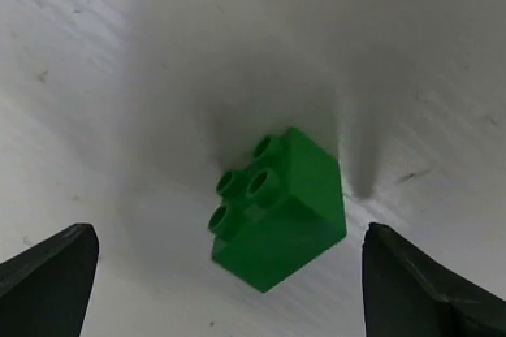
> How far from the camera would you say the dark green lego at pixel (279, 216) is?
approximately 13.0 centimetres
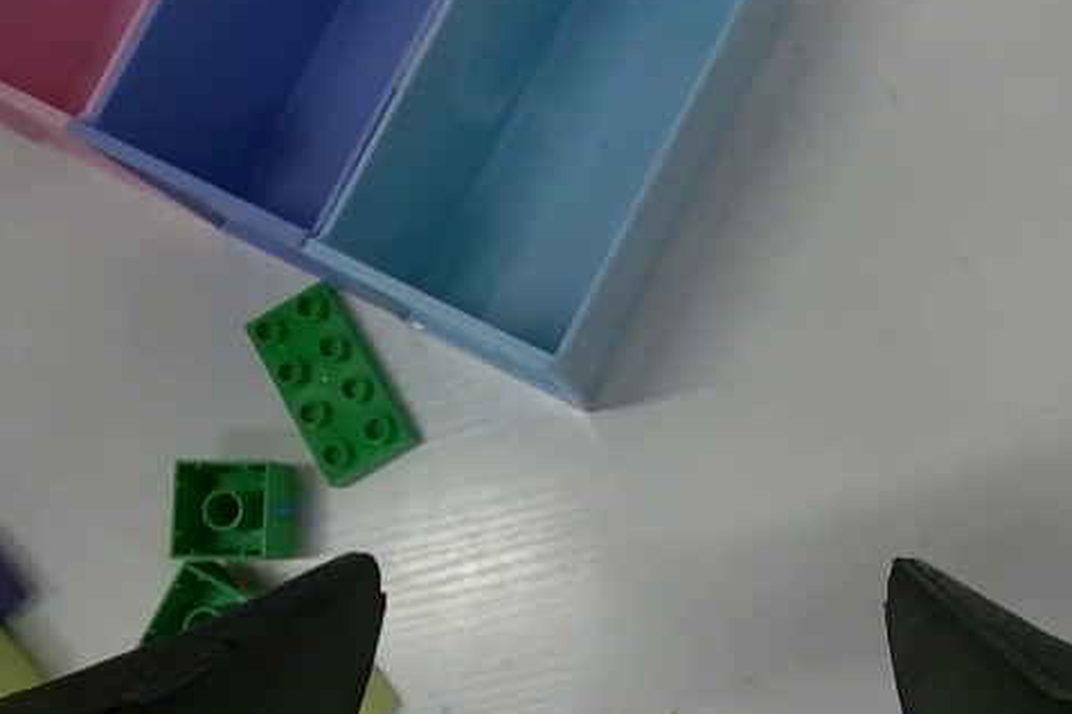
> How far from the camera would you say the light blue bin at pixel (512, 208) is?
approximately 30.2 centimetres
